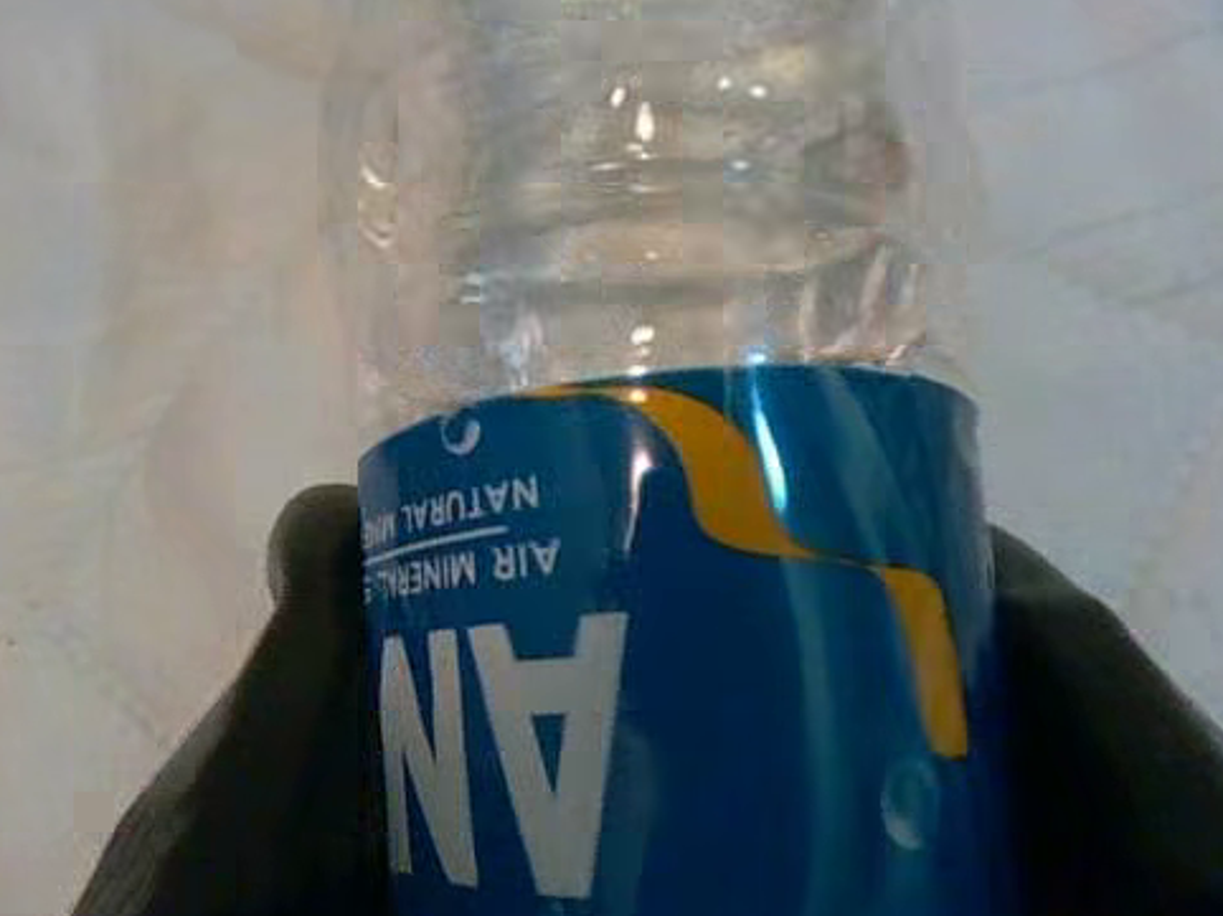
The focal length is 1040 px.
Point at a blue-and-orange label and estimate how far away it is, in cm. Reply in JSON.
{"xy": [681, 658], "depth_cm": 6.2}
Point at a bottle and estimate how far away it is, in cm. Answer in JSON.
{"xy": [795, 790], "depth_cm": 6.1}
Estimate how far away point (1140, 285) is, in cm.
11.6
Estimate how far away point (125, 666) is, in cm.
12.5
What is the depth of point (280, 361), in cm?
13.6
